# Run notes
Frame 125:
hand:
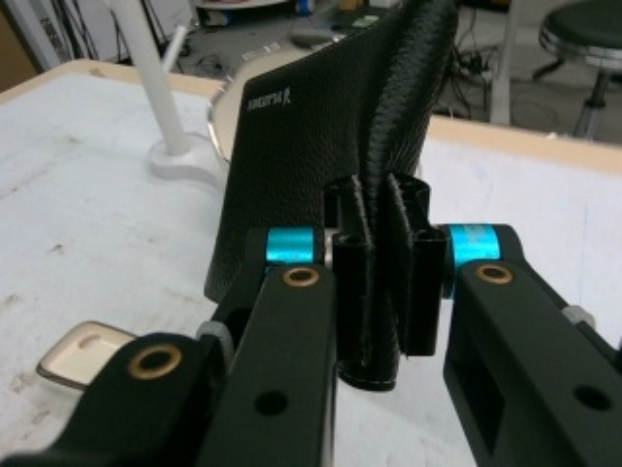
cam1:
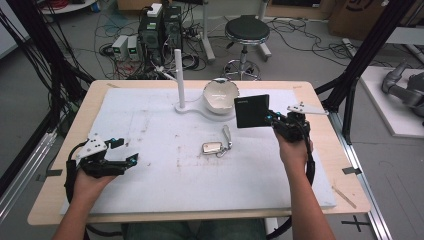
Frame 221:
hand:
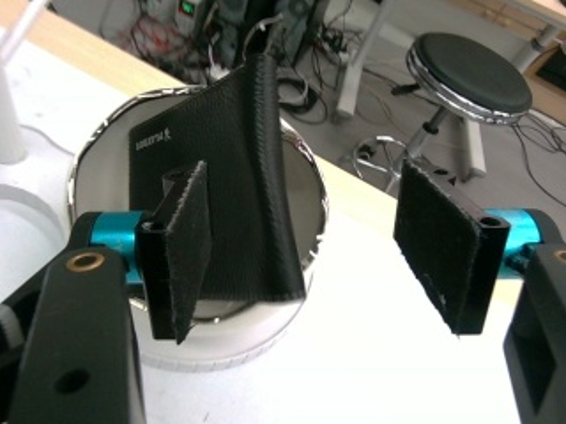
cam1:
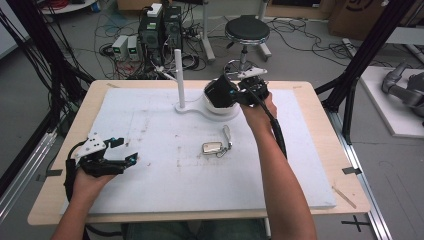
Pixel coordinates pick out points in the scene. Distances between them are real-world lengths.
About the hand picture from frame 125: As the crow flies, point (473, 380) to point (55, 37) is 252.7 centimetres.
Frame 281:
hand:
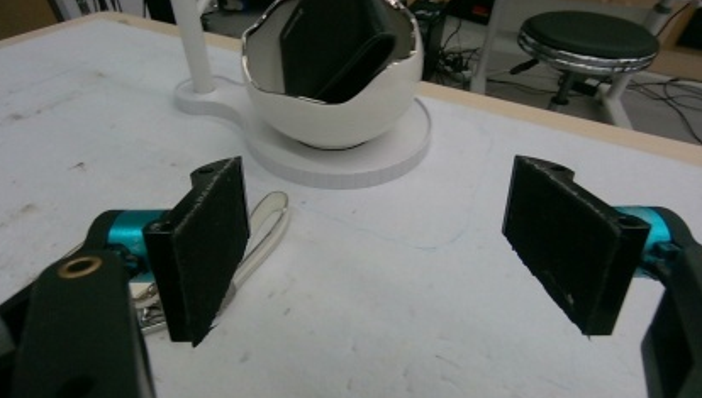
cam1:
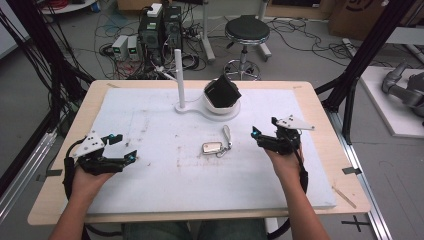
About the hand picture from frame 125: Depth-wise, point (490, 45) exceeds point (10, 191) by 160.1 centimetres.
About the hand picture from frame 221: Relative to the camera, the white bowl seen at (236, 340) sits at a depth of 23.0 centimetres.
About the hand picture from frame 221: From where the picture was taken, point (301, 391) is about 23.8 centimetres away.
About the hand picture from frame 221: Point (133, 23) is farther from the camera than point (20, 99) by 120.6 centimetres.
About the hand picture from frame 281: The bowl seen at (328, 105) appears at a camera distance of 23.8 centimetres.
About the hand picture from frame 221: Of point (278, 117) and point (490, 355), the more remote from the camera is point (490, 355).
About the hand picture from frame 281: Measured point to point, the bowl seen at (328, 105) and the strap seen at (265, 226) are 9.0 centimetres apart.
